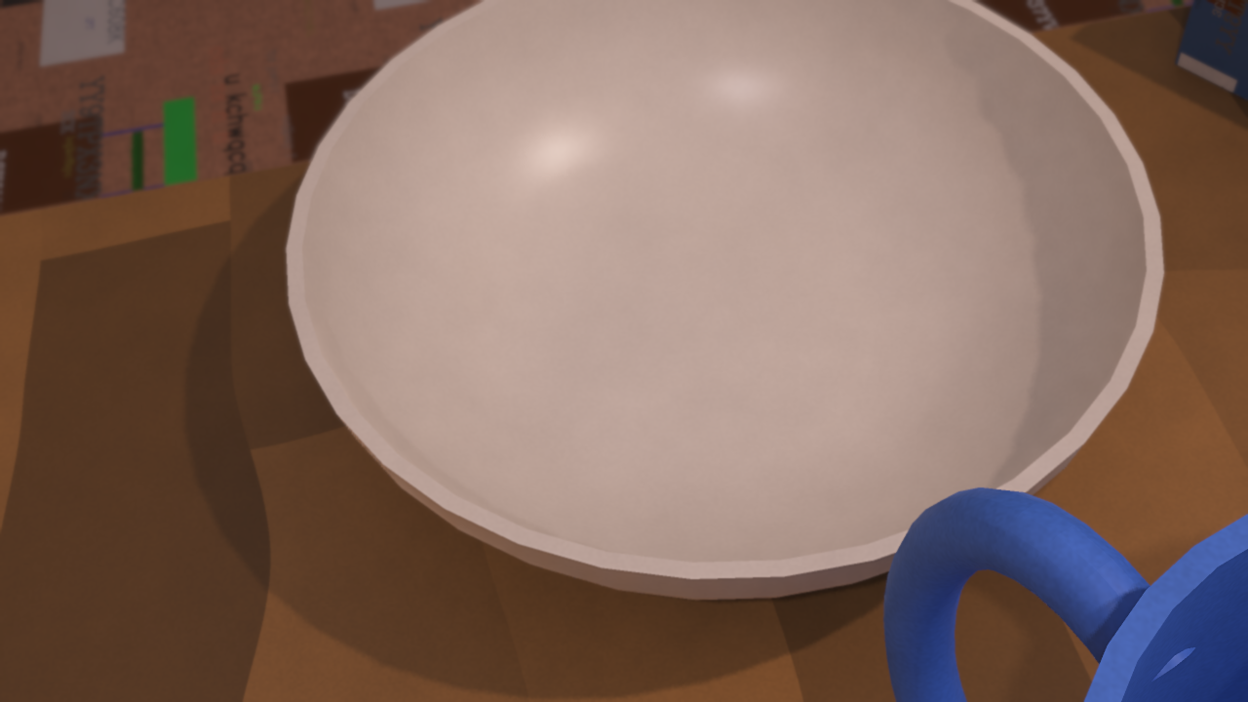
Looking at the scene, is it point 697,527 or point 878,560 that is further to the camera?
point 697,527

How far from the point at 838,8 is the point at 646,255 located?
70 mm

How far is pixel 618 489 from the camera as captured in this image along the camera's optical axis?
0.289 m

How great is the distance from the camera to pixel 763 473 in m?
0.290

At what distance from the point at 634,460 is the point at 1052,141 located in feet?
0.354

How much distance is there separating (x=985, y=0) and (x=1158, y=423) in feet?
4.024

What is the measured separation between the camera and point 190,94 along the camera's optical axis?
4.656 ft

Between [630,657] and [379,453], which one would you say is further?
[630,657]

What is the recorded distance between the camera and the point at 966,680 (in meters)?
0.265

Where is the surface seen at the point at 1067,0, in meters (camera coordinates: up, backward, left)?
(0.337, -1.441, -0.425)

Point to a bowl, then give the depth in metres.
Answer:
(721, 279), 0.323 metres

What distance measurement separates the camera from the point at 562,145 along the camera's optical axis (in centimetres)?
33.9

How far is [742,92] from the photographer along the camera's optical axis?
1.127 feet

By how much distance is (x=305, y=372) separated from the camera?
318mm

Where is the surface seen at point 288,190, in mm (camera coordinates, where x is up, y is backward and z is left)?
(38, -354, 79)

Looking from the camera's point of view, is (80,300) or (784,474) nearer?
(784,474)

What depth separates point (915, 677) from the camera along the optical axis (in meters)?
0.213

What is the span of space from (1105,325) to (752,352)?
0.232 feet
